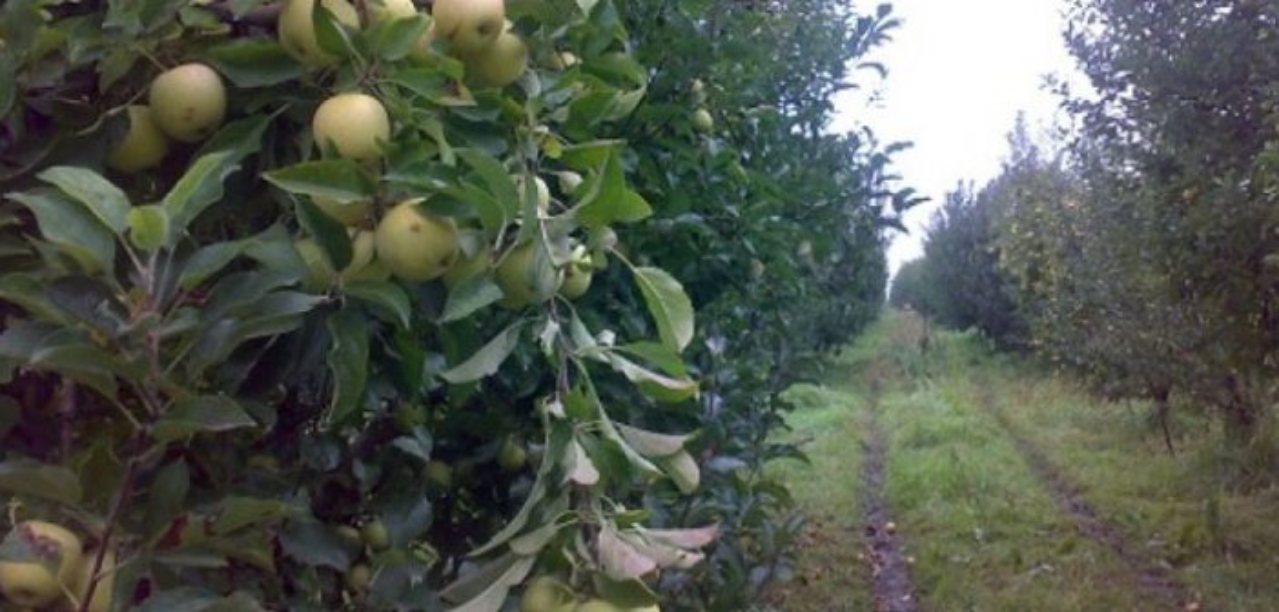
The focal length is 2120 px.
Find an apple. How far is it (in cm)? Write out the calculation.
Position in the image: (416, 243)
Opposite edges: (379, 223), (452, 263)
Size in pixels = sqrt((452 - 379)**2 + (263 - 223)**2) = 83 px
Real size ~ 6.9 cm
Depth = focal length * real size / size in pixels = 2120 * 6.9 / 83 = 176.2 cm
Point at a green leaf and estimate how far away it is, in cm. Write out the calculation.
Position in the image: (347, 363)
Opposite edges: (345, 419), (350, 310)
Size in pixels = sqrt((350 - 345)**2 + (419 - 310)**2) = 109 px
Real size ~ 9.1 cm
Depth = focal length * real size / size in pixels = 2120 * 9.1 / 109 = 177.0 cm
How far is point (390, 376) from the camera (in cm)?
200.8
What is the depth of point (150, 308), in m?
1.62
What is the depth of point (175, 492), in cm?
169.7
